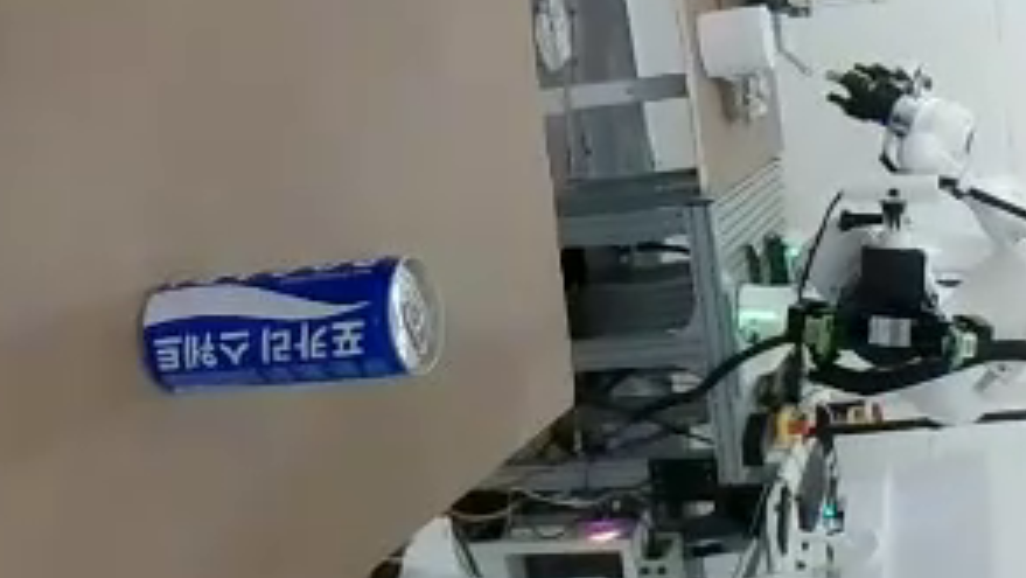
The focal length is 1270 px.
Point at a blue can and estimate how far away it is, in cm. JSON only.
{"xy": [334, 324], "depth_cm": 53.5}
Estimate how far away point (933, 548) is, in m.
3.742
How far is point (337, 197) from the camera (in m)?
0.752
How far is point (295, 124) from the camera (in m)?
0.703
